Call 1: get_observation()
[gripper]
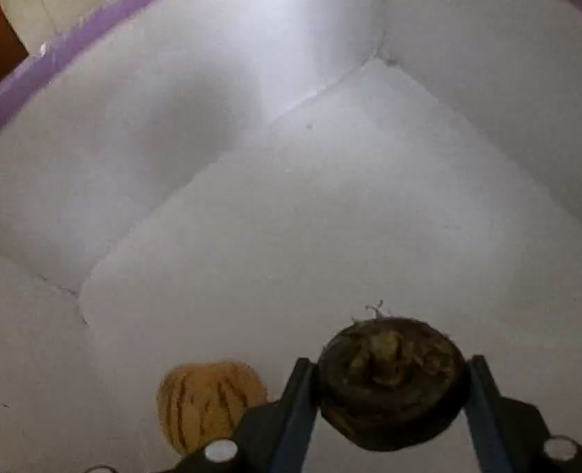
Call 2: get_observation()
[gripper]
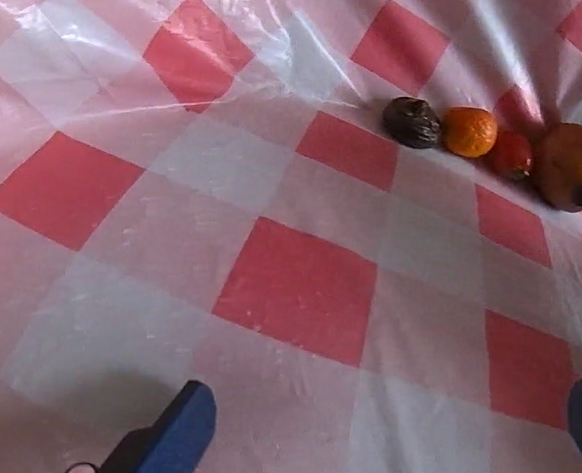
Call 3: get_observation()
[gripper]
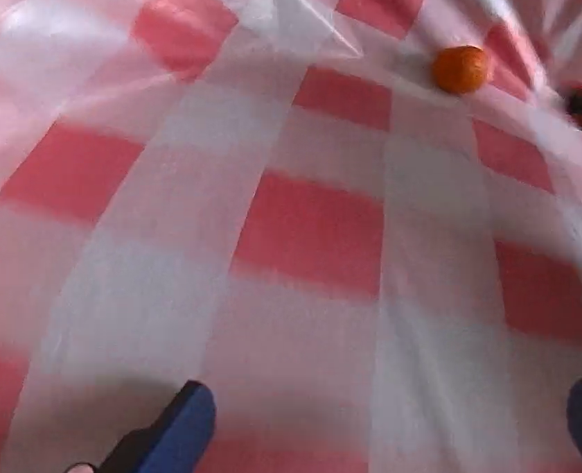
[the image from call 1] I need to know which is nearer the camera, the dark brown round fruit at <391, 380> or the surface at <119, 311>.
the dark brown round fruit at <391, 380>

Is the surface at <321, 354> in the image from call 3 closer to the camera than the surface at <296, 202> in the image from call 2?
yep

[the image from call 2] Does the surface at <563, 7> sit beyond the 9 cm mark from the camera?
yep

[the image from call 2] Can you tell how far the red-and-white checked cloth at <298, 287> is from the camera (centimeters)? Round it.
17 cm

